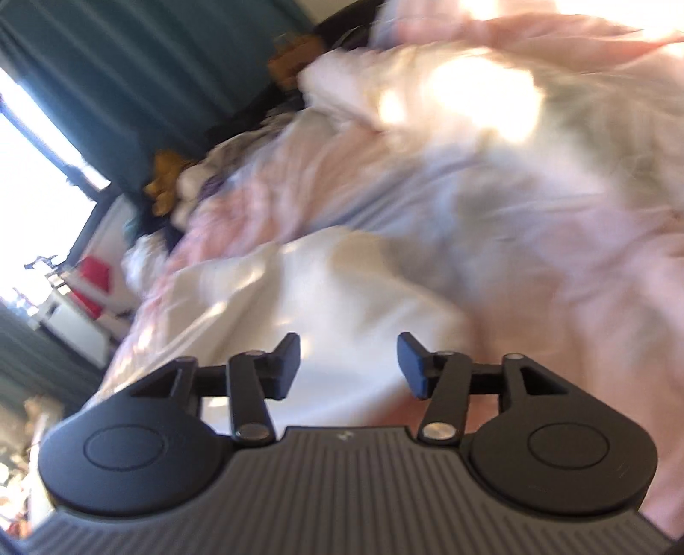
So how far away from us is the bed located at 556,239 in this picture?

20.5 cm

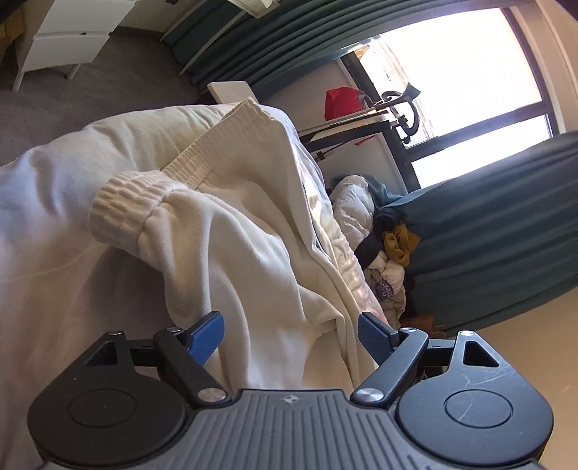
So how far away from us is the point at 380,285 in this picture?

135.0 cm

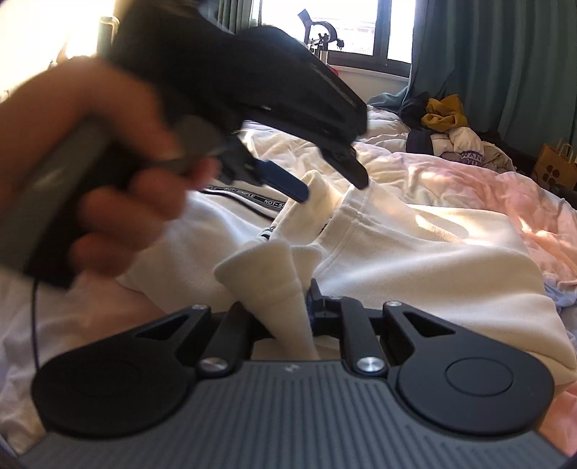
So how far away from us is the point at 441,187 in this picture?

44.4 cm

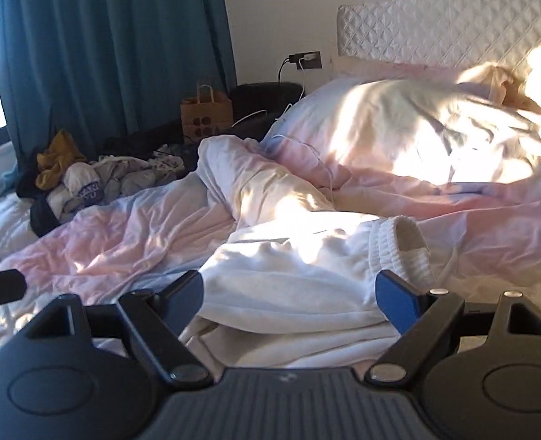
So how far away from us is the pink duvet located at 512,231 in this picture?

45.8 cm

